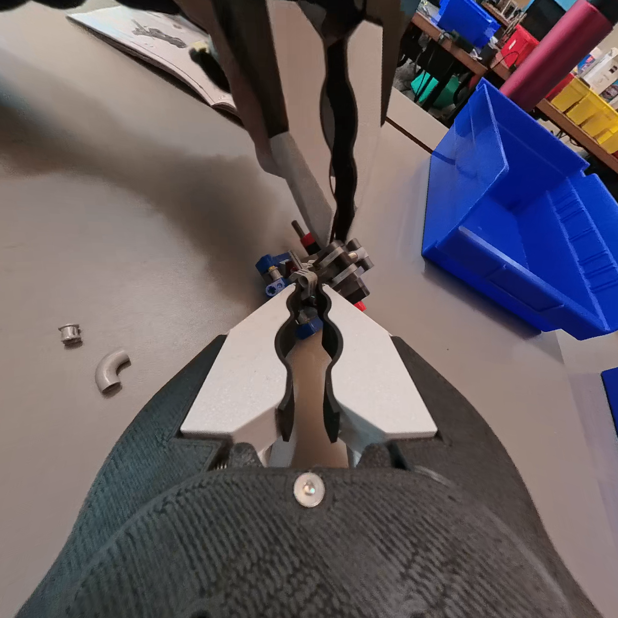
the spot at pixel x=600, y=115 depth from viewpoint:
122.5 centimetres
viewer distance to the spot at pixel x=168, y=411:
6.8 centimetres
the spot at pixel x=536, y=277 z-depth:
25.2 centimetres
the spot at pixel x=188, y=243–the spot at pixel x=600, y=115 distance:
199.8 centimetres
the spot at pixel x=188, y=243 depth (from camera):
17.7 centimetres
